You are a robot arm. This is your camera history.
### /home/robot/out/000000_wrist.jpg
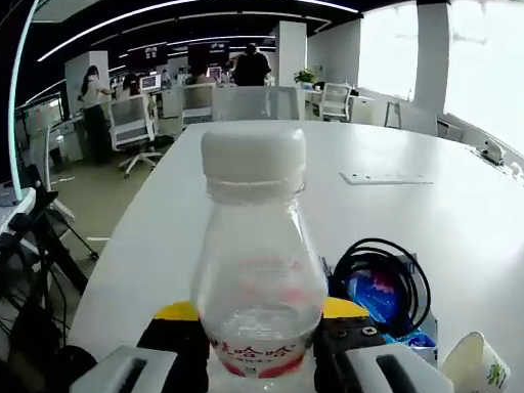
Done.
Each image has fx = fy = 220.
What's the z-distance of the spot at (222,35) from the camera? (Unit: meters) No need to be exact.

~4.6 m.

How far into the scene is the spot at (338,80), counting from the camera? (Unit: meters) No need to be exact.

~4.6 m.

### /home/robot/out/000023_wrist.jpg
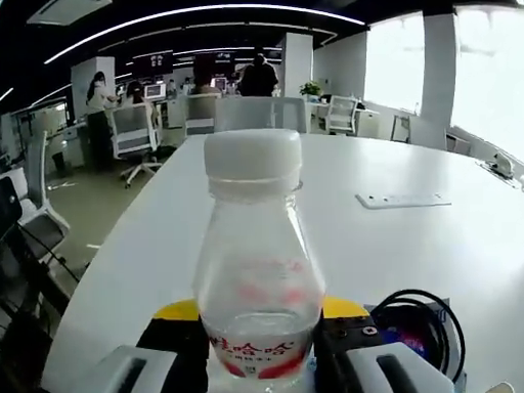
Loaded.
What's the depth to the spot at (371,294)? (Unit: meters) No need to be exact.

~0.2 m.

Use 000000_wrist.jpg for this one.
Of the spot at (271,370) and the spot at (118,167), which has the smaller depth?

The spot at (271,370).

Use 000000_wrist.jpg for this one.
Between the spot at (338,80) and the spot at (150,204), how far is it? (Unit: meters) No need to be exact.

~5.5 m.

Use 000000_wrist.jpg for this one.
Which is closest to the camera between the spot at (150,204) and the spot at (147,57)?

The spot at (150,204).

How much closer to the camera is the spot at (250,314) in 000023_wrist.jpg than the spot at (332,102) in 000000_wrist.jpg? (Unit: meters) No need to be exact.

2.9 m.

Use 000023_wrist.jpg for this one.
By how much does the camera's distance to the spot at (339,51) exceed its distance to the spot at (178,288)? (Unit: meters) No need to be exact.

~4.4 m.

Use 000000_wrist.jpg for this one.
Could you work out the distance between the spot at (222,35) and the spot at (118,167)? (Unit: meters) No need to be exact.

~4.6 m.

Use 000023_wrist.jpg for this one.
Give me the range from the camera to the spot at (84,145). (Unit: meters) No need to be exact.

~2.4 m.

